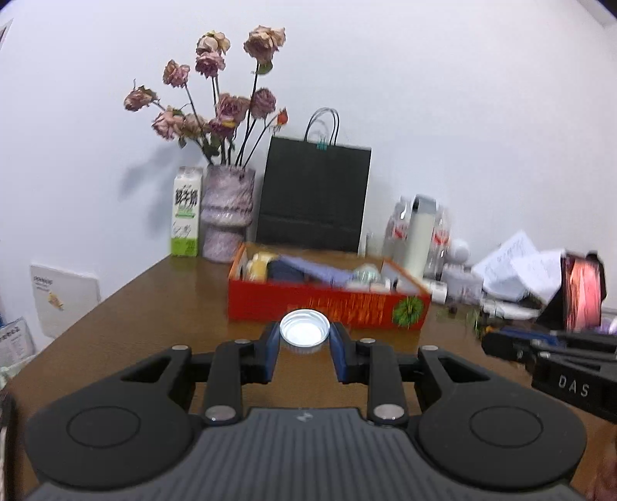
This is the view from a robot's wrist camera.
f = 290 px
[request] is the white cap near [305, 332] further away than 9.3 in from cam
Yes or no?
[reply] No.
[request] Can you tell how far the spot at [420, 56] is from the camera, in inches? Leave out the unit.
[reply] 27.0
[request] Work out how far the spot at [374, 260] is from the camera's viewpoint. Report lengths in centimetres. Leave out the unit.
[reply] 65.5
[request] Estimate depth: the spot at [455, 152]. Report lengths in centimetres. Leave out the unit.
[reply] 76.3
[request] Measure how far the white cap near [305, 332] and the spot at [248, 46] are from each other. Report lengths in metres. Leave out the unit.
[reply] 0.526
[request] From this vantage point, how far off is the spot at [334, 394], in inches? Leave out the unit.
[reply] 11.4
